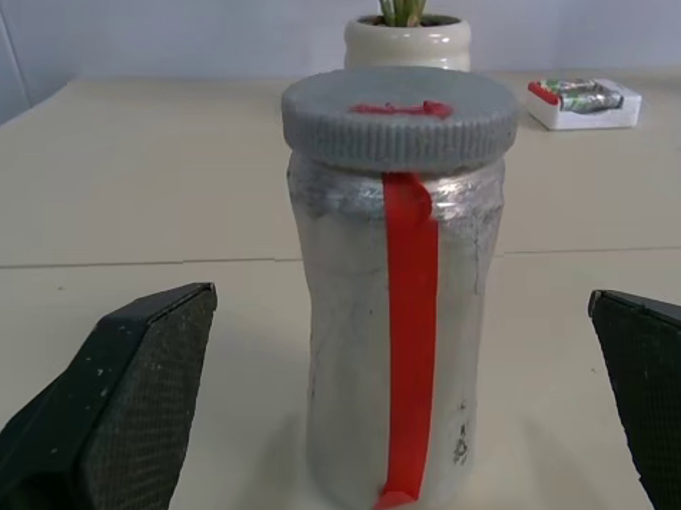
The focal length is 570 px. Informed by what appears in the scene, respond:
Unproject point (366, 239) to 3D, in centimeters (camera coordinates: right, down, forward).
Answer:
(0.5, -0.3, 9.9)

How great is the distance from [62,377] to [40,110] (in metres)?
0.462

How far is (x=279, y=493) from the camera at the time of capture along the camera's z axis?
0.133m

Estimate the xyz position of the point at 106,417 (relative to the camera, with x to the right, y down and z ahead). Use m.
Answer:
(-0.025, 0.018, 0.062)

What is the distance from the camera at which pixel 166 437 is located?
0.256 feet

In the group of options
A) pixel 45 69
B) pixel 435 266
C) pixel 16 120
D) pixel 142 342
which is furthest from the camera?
pixel 45 69

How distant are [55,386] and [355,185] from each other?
0.054 m

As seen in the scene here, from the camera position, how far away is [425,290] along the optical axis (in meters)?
0.103

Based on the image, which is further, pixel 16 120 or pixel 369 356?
pixel 16 120

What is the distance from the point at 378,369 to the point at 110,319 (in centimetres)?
5.6

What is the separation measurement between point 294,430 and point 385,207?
0.079m

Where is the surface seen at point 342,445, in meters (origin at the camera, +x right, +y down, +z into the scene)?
(0.001, 0.044, 0.131)

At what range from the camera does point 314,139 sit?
0.317 feet

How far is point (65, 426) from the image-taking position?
0.201 feet

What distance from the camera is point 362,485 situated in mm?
131

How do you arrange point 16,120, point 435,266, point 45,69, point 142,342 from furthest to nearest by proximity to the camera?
point 45,69 > point 16,120 > point 435,266 > point 142,342

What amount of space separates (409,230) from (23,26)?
659 millimetres

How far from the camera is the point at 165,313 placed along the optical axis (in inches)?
3.16

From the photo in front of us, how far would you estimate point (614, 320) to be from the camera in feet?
0.299

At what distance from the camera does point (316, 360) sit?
0.424ft

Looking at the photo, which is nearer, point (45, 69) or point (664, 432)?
point (664, 432)
